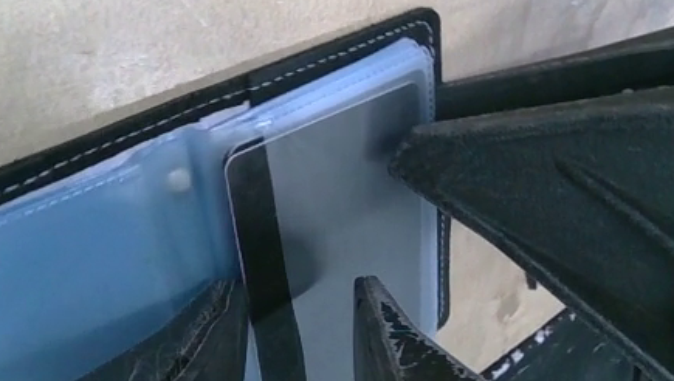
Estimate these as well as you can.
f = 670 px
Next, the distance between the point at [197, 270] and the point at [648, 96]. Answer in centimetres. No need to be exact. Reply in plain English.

The estimated distance from the point at [648, 96] to the point at [197, 270] is 10 cm.

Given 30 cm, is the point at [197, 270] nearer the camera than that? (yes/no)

Yes

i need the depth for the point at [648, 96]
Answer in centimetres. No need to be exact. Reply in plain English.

The point at [648, 96] has a depth from the camera of 12 cm.

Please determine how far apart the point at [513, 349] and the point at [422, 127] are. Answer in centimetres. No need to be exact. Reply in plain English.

The distance from the point at [513, 349] to the point at [422, 127] is 15 cm.

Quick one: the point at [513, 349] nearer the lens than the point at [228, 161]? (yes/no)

No

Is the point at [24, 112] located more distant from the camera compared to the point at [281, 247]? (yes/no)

No

